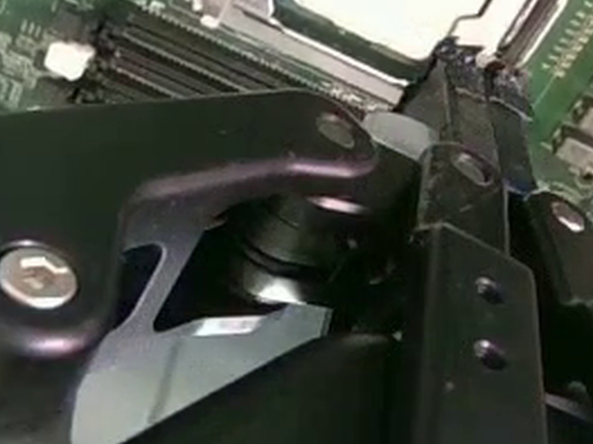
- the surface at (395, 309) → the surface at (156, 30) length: 0.15 m
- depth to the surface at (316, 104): 0.11 m
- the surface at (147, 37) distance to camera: 0.23 m
